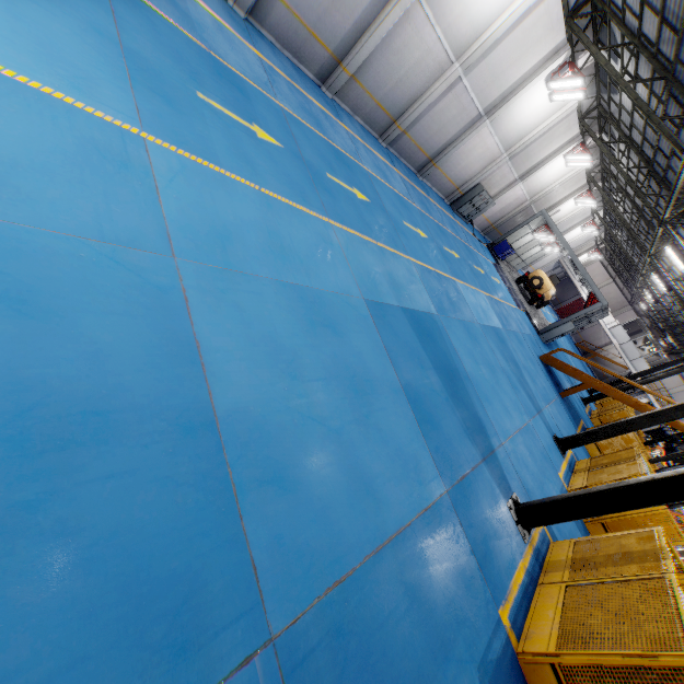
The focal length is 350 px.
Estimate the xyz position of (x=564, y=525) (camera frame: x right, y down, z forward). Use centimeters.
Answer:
(628, 519, 987)

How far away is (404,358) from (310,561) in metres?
4.59

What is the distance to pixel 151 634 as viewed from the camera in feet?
8.12

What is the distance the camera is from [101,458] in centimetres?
274

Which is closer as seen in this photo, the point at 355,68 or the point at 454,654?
the point at 454,654

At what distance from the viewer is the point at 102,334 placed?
318 cm

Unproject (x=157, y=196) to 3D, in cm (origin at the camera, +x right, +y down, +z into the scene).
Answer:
(-234, -185, 445)

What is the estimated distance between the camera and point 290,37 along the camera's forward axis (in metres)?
11.2

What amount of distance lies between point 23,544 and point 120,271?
2.43 meters

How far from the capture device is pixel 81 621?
226 centimetres

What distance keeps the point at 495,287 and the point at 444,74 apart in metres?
11.4

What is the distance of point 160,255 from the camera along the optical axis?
4056 millimetres

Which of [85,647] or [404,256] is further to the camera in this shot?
[404,256]

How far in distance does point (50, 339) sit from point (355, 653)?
13.3ft

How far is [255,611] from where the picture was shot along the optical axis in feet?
9.94

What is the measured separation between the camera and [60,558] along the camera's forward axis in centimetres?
232

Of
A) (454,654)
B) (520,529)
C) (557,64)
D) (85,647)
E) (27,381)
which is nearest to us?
(85,647)

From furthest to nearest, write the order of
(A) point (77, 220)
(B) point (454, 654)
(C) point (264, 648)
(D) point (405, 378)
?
(D) point (405, 378)
(B) point (454, 654)
(A) point (77, 220)
(C) point (264, 648)

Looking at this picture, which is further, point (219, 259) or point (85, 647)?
point (219, 259)

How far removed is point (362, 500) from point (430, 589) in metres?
1.57

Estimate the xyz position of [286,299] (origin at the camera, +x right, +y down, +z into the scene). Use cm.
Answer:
(-86, -66, 540)

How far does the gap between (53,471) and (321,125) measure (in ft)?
37.5

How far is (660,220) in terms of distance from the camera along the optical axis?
17.4 m
